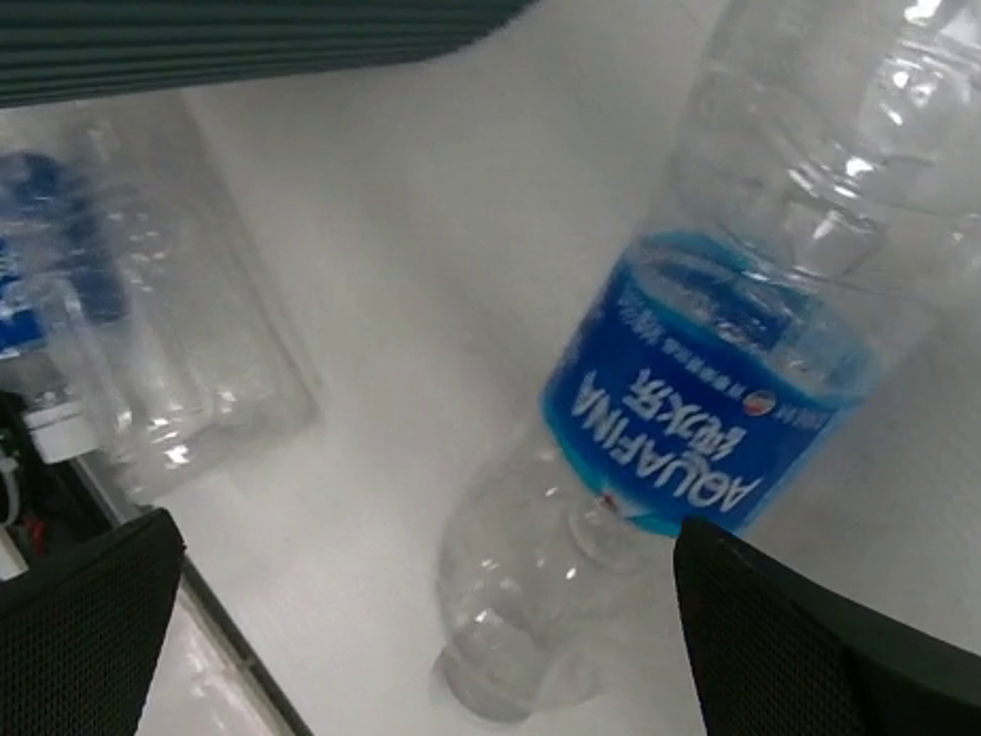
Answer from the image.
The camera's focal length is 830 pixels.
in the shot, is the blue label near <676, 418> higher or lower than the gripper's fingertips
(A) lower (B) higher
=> (B) higher
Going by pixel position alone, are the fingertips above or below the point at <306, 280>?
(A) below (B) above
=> (A) below
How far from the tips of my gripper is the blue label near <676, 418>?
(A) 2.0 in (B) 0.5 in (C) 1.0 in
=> (A) 2.0 in
